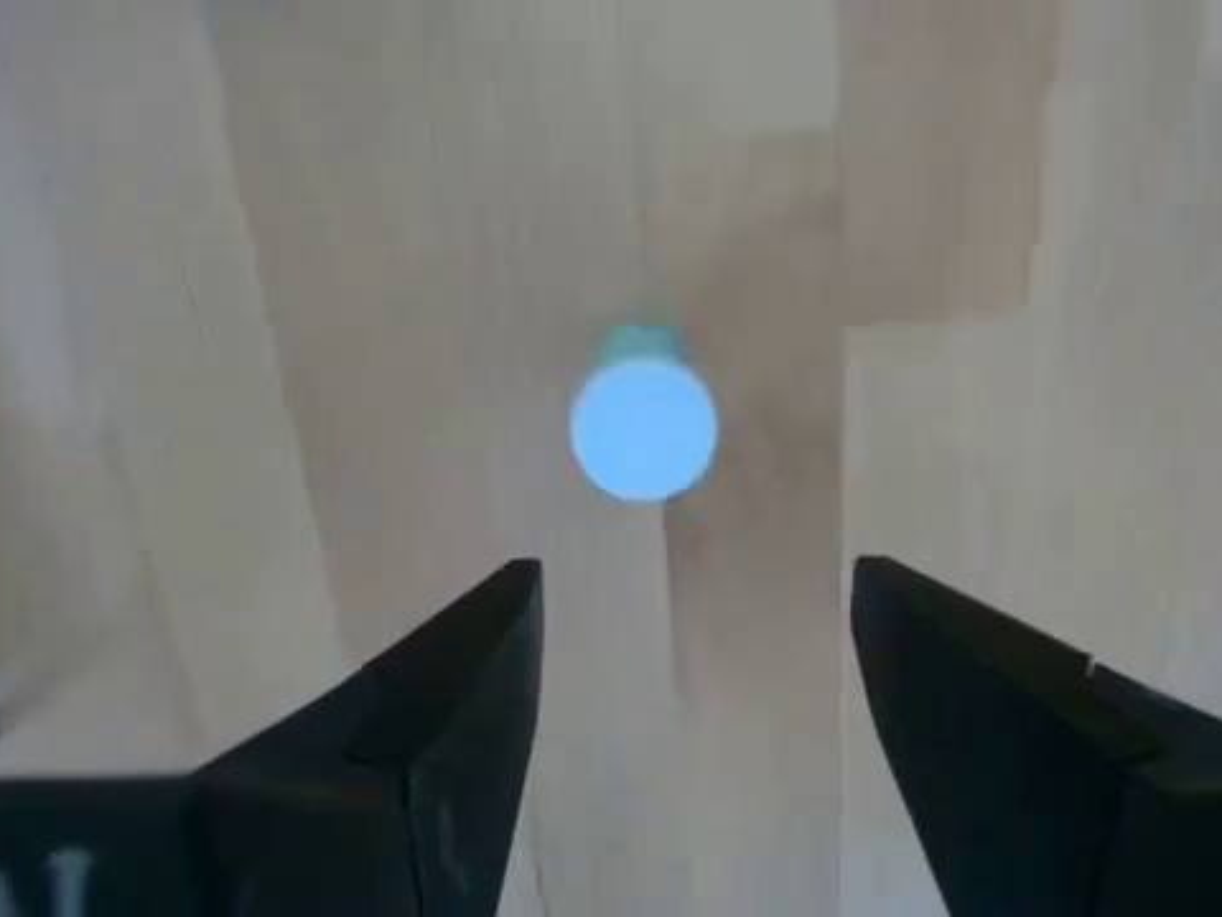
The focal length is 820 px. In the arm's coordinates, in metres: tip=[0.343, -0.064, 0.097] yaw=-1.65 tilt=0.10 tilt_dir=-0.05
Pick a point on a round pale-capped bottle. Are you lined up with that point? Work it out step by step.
Round pale-capped bottle: at (645, 426)
Where the gripper would land: (682, 499)
Error right in the image ≈ -0.007 m
Error up in the image ≈ 0.013 m
Image right, in the arm's axes = (cos(yaw), sin(yaw)) = (cos(-1.65), sin(-1.65)) = (-0.079, -0.997)
Image up, in the arm's axes = (-sin(yaw), cos(yaw)) = (0.997, -0.079)
Move = error right × image right + error up × image up = -0.007 × (-0.079, -0.997) + 0.013 × (0.997, -0.079) = (0.014, 0.006) m
New position = tip + move = (0.343, -0.064) + (0.014, 0.006) = (0.357, -0.058) m
Length of the move = √(0.014² + 0.006²) = 0.015 m
Lined up (within 0.02 m)? 0.015 < 0.02, so yes
